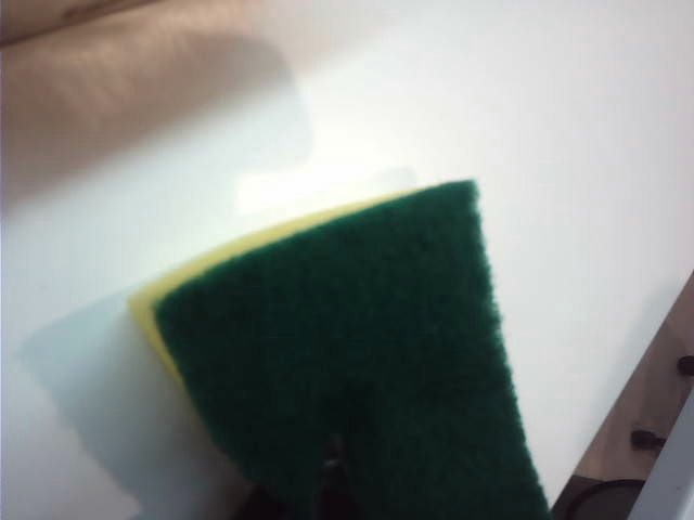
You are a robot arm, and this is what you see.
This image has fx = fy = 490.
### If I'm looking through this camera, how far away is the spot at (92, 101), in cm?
Approximately 9.2 centimetres.

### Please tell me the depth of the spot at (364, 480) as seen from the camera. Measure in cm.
Around 8.4 centimetres.

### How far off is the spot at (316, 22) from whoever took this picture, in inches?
About 4.7 inches from the camera.

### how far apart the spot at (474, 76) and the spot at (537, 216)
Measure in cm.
Approximately 4.8 centimetres.

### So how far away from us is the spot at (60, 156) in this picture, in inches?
Looks like 3.5 inches.

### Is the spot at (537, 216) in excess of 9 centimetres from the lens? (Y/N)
Y

